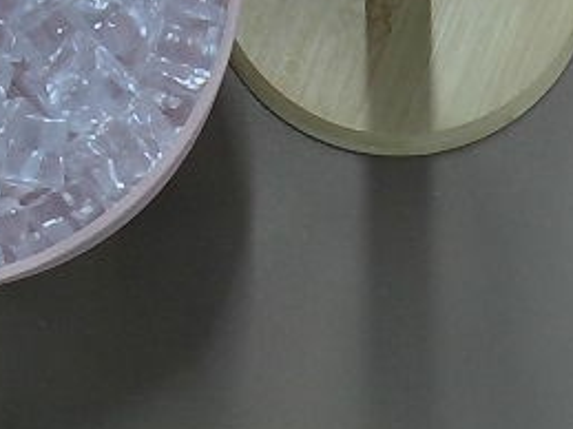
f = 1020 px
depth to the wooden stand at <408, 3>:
40.4 cm
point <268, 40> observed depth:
40.3 cm
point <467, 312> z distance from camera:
38.9 cm
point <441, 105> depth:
39.6 cm
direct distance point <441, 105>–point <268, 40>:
7.0 cm
